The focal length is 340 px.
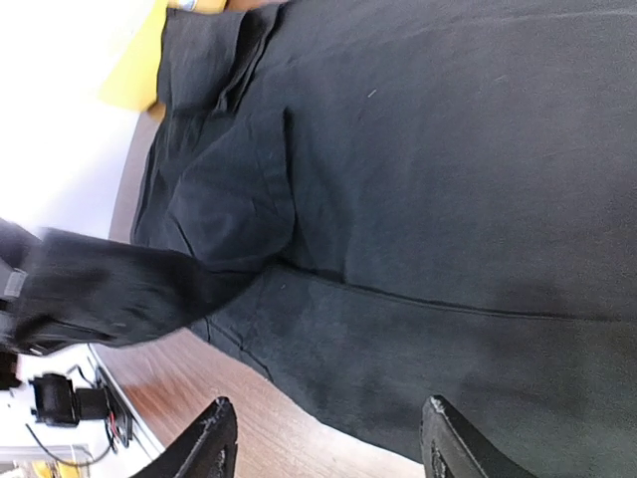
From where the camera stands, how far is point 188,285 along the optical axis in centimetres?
15.4

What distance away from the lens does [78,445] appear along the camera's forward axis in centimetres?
54.7

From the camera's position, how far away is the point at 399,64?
0.212 m

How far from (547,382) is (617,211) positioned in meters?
0.085

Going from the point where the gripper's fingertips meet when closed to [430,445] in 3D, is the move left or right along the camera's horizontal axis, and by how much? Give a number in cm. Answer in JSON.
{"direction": "right", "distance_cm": 3.0}

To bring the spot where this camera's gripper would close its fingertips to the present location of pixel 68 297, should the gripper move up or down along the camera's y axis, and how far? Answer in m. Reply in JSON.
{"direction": "up", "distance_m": 0.030}

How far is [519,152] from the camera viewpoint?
151 millimetres

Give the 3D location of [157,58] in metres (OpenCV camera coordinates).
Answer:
(-0.241, -0.260, 0.403)

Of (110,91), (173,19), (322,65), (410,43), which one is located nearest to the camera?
(410,43)

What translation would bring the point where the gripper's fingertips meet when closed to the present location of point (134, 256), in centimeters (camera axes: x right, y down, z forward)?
(-7.7, -4.7, 2.8)

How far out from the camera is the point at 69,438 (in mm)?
537

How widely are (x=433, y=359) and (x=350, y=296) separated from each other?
0.062 metres

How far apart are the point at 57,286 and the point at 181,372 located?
0.256 metres

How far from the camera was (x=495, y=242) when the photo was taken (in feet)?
0.501

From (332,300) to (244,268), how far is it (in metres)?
0.073

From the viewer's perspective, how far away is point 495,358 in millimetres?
141

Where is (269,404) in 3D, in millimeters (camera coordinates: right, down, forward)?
(-41, 127, 233)

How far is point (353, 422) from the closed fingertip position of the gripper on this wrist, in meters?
0.102

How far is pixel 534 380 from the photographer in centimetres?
12.5

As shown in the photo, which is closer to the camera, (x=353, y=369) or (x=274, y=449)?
(x=353, y=369)

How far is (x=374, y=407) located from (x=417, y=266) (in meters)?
0.084

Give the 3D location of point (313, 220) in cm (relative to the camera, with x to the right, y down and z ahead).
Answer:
(-0.7, -1.1, 23.1)

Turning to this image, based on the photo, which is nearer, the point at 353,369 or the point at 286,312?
the point at 353,369

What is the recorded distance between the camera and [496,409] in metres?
0.133

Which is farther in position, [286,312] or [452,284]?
[286,312]

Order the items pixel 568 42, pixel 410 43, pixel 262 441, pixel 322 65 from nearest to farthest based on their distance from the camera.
pixel 568 42
pixel 410 43
pixel 262 441
pixel 322 65

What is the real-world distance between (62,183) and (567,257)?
75.8 centimetres
